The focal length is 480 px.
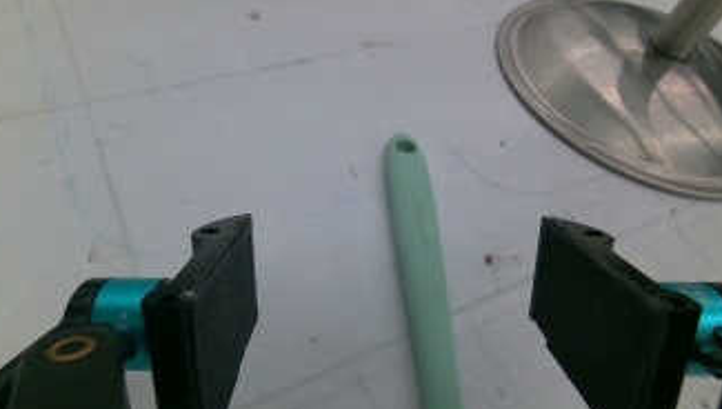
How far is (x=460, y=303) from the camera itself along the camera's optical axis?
5.95 inches

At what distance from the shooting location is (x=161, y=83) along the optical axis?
192 millimetres

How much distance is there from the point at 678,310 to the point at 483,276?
92 millimetres

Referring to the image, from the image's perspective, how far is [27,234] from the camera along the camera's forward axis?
0.466ft

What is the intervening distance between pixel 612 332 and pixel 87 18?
0.230m

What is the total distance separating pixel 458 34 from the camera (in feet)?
0.811

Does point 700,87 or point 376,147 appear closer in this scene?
point 376,147

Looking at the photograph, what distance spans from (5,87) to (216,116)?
0.078 metres

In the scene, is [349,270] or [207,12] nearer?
[349,270]

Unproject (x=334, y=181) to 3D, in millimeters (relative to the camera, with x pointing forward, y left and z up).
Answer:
(174, 10, 8)

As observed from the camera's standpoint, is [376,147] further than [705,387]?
Yes

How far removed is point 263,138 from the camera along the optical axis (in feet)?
0.595

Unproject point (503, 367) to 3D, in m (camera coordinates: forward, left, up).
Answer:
(0.140, -0.041, -0.048)

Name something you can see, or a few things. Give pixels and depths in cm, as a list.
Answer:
- green handle (423, 261): 15.5 cm

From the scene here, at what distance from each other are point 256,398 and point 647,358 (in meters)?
0.092

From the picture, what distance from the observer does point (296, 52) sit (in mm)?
218

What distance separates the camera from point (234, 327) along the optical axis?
8.5cm

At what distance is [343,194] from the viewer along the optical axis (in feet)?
0.561
